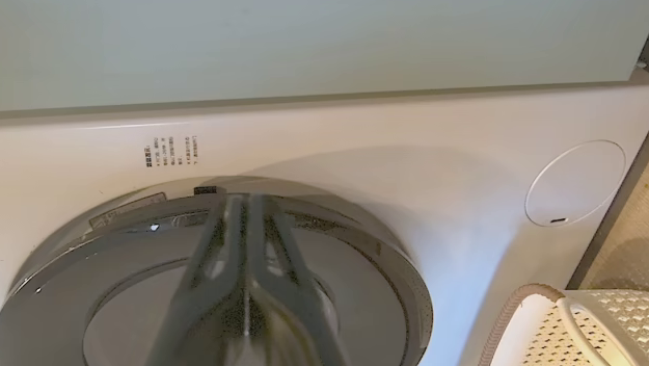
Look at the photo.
<question>The spot at pixel (491, 80) is how far from the camera?</question>
<answer>around 18.2 inches</answer>
<question>Depth estimate for the spot at pixel (331, 204), please.</question>
<answer>around 19.5 inches</answer>
<question>Quick sanity check: the spot at pixel (118, 226) more than 40 inches out from the camera?</question>
<answer>no</answer>
<question>Depth of the spot at pixel (125, 142) from the viewer?</question>
<answer>around 15.8 inches</answer>
<question>Given 10 inches, is the spot at pixel (64, 38) nearer the camera than that?</question>
<answer>no</answer>
<question>Where along the depth axis is the spot at pixel (346, 59), counting from the camera?</question>
<answer>around 16.3 inches</answer>
<question>Say the depth of the spot at pixel (345, 192).</question>
<answer>around 19.5 inches</answer>
